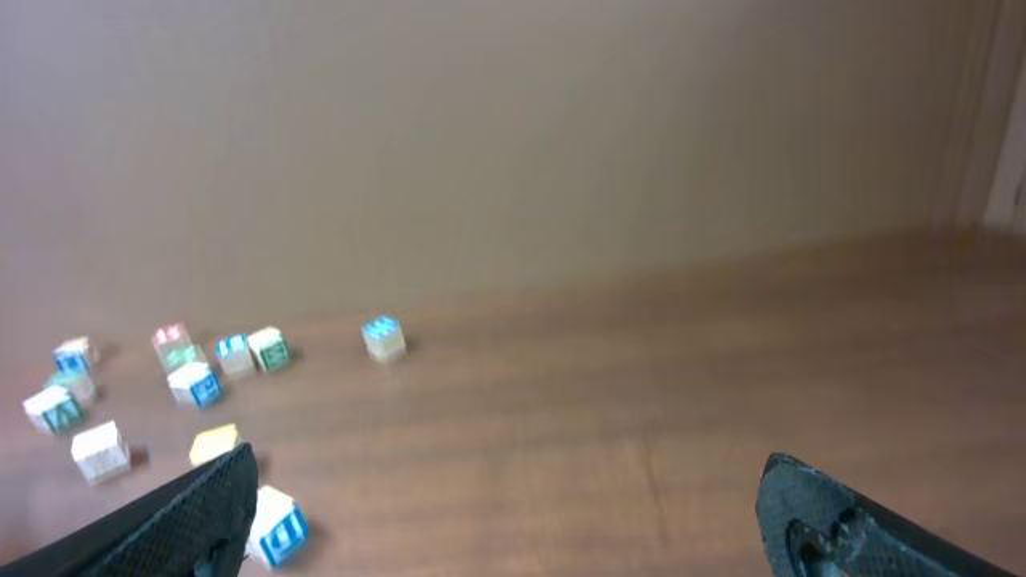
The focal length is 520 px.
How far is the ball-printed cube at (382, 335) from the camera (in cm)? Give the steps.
True size ≈ 4.5 cm
Opposite edges: (374, 319), (394, 358)
Size in the image = √((394 - 374)² + (358 - 319)²) = 44 px
Distance = focal length × true size / size in the image = 520 × 4.5 / 44 = 53.2 cm
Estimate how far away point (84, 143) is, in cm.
56.0
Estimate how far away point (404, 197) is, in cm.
59.1
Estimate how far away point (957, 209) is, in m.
0.608
